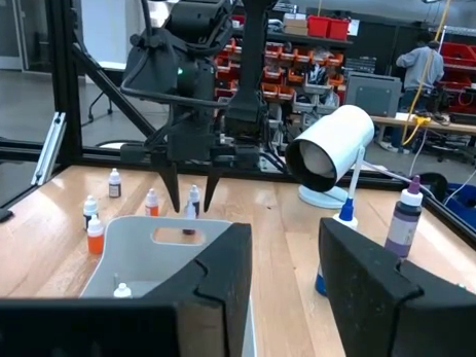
What forward advance puts the fingertips level with the orange bottle at pixel (151,202)? Tell me briefly.
Answer: 351 mm more.
In which direction and by how much should the end effector translate sideways to align with the orange bottle at pixel (151,202)? Tell me briefly.
Answer: Approximately 162 mm left.
